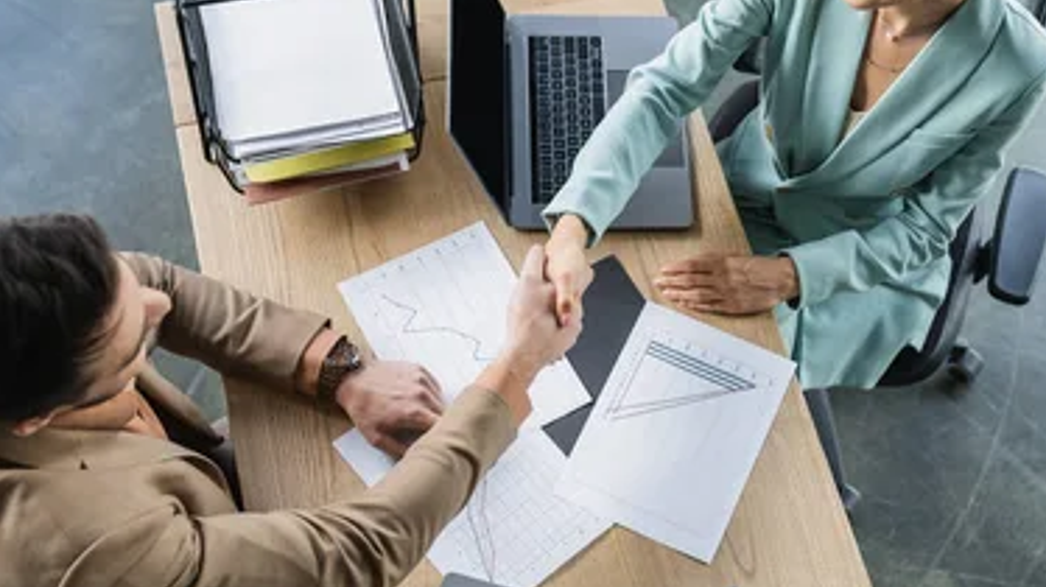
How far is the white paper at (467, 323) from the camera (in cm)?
172.1
